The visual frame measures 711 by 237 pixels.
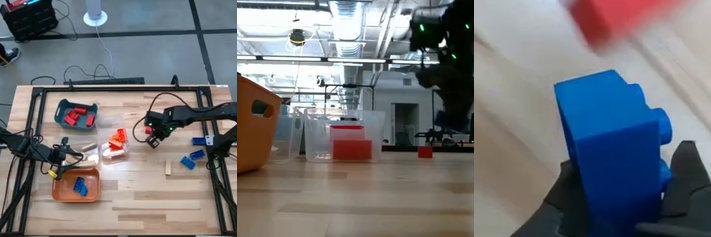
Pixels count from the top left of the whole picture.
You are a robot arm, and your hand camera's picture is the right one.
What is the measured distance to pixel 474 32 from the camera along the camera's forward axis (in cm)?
15.7

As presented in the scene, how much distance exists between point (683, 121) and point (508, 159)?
94 mm

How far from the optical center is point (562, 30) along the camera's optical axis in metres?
0.160

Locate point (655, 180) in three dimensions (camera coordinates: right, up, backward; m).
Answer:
(0.016, -0.016, -0.086)

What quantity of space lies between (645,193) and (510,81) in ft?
0.334

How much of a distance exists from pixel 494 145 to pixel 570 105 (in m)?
0.096

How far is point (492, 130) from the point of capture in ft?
0.546

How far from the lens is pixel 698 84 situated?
0.553 ft

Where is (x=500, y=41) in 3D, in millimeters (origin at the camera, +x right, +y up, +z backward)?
(-47, 39, -158)

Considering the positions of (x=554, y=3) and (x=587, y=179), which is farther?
(x=554, y=3)

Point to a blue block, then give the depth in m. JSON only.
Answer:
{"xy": [612, 164], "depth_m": 0.081}

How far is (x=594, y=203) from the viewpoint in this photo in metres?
0.086

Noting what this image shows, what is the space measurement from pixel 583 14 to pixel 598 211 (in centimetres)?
10.3

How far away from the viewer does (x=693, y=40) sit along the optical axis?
0.165m

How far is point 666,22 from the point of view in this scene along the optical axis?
0.162 m

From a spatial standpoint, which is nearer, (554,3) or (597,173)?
(597,173)

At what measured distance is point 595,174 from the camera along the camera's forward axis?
0.269 ft
